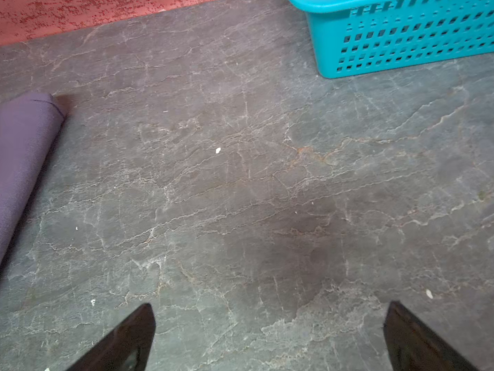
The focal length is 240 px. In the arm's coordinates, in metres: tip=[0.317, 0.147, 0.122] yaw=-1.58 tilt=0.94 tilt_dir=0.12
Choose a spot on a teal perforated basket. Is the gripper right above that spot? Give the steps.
Teal perforated basket: pixel (443, 46)
Spot straight below the gripper: (291, 317)
Error right in the image: about 0.171 m
Error up in the image: about 0.237 m
Image right, in the arm's axes = (cos(yaw), sin(yaw)) = (cos(-1.58), sin(-1.58)) = (-0.009, -1.000)
Image up, in the arm's axes = (-sin(yaw), cos(yaw)) = (1.000, -0.009)
Move = error right * image right + error up * image up = 0.171 * (-0.009, -1.000) + 0.237 * (1.000, -0.009) = (0.235, -0.173) m
Goal = tip + move = (0.317, 0.147) + (0.235, -0.173) = (0.552, -0.026) m
Distance to move = sqrt(0.235^2 + (-0.173)^2) = 0.292 m
Lined up (within 0.02 m)? 0.292 >= 0.02, so no
